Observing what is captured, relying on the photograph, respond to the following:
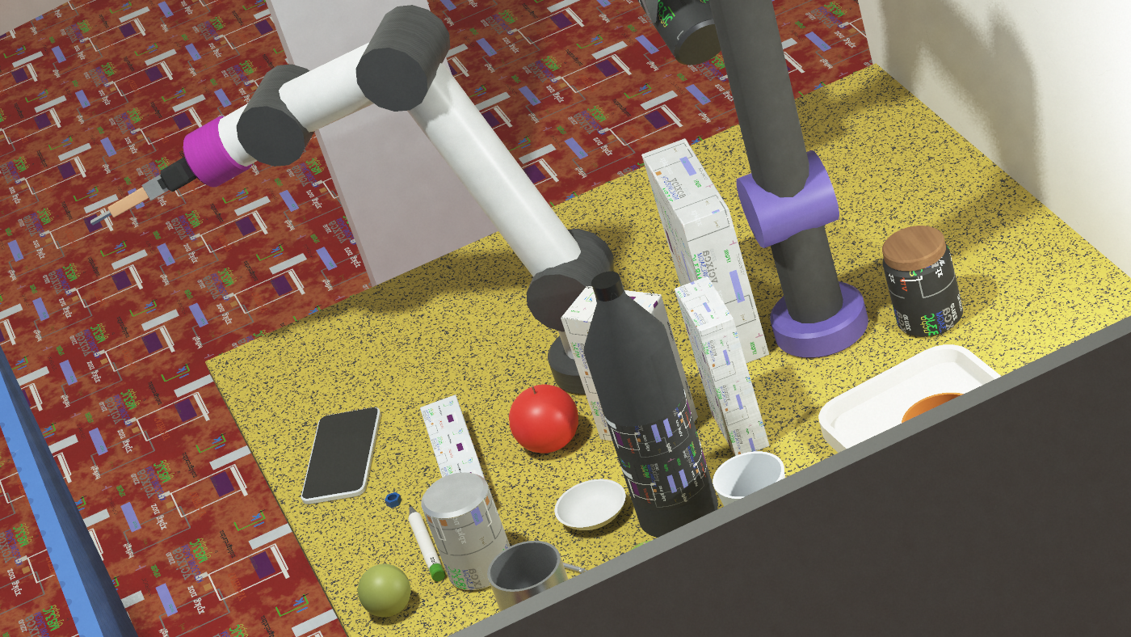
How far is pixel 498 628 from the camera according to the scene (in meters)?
2.169

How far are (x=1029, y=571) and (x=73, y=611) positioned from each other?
88.3 centimetres

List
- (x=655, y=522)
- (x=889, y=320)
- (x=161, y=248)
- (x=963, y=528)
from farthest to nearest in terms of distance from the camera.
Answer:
1. (x=161, y=248)
2. (x=889, y=320)
3. (x=655, y=522)
4. (x=963, y=528)

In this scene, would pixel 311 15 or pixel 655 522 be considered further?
pixel 311 15

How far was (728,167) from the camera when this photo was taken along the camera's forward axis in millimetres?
3481

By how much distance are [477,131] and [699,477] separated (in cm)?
46.3

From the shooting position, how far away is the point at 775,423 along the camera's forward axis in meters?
3.023

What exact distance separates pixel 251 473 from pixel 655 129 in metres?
1.028

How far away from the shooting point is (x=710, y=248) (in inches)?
119.59

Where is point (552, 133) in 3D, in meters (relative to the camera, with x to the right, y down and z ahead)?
(-0.023, -0.335, 4.958)

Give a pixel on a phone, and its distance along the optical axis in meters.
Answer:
(341, 456), 3.178 meters

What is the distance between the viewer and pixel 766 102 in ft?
9.564

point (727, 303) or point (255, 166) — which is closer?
point (727, 303)

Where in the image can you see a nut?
(393,499)

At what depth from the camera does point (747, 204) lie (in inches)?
119.32

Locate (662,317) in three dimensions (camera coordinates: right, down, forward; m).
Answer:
(0.105, -0.001, 2.981)

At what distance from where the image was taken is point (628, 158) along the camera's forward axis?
481.6 cm

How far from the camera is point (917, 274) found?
302.3cm

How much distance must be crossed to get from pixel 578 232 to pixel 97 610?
781 mm
